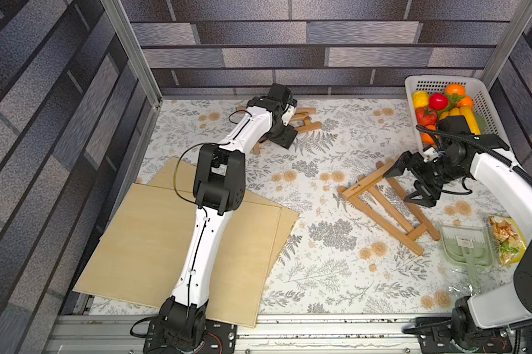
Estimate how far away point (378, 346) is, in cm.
74.7
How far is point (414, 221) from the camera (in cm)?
93.3
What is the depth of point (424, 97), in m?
1.14
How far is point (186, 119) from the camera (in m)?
1.18
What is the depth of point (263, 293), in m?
0.81
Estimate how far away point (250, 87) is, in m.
1.25
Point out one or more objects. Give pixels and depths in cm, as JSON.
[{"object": "red toy apple", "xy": [438, 101], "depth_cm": 109.0}, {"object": "yellow toy lemon", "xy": [420, 99], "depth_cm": 114.0}]
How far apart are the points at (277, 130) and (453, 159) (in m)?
0.48
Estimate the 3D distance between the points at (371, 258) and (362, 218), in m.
0.11
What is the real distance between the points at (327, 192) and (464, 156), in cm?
45.4
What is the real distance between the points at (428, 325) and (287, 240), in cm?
38.3
